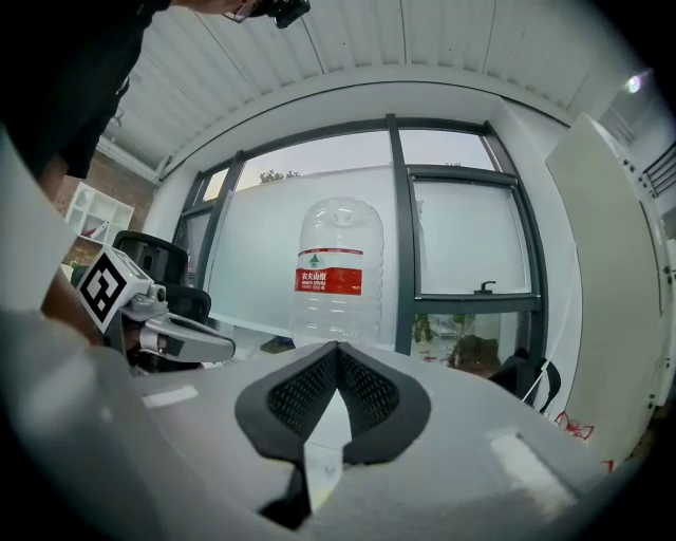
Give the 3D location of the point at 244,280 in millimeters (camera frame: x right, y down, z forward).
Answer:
(-729, 109, 1133)

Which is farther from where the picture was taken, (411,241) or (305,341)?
(411,241)

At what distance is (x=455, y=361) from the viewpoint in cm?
74.3

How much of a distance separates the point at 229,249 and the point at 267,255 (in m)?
0.457

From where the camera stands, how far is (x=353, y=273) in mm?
332

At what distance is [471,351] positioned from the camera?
0.728 m

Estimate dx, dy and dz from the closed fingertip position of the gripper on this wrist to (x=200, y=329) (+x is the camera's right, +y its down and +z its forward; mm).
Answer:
(-157, 21, 40)

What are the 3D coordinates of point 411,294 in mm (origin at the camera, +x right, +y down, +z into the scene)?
(360, 138, 746)

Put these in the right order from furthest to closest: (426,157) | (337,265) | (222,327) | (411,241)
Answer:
(222,327) → (426,157) → (411,241) → (337,265)

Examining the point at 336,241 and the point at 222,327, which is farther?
the point at 222,327

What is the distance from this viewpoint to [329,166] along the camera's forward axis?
3.739 ft

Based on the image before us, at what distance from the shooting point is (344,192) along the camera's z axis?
1.036 m

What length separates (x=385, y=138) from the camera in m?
1.072

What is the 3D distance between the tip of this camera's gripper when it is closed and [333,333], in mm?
227

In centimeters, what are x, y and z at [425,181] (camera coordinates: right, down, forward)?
(55.2, -54.5, 87.9)

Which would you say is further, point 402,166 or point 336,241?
point 402,166

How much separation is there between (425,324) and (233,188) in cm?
209.3

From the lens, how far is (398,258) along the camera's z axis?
802mm

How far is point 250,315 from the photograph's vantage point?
1.063 meters

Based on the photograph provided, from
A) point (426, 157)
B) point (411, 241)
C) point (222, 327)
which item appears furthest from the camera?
point (222, 327)

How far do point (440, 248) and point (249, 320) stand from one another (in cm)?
134.3

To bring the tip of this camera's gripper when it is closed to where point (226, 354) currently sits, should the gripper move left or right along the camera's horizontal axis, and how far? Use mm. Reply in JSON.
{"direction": "left", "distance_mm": 119}

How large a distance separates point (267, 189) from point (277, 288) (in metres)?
0.880

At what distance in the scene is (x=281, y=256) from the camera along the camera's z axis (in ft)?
3.529

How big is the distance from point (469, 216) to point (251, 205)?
1652mm

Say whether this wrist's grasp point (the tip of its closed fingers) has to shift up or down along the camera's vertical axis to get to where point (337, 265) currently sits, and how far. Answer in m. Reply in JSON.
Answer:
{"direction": "up", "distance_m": 0.055}

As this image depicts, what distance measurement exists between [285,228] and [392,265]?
2.542 ft
